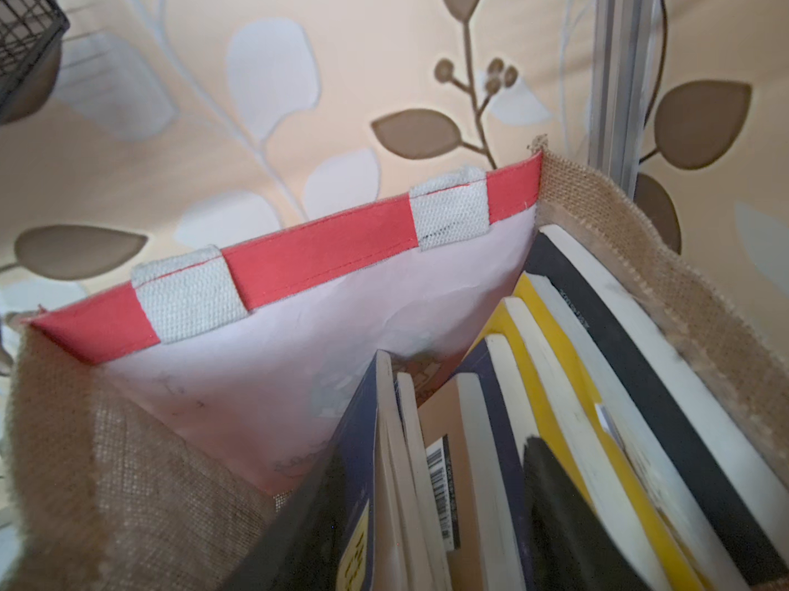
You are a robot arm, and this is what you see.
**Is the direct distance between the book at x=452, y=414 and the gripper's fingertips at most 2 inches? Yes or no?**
No.

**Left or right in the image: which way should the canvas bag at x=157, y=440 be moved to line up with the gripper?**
Right.

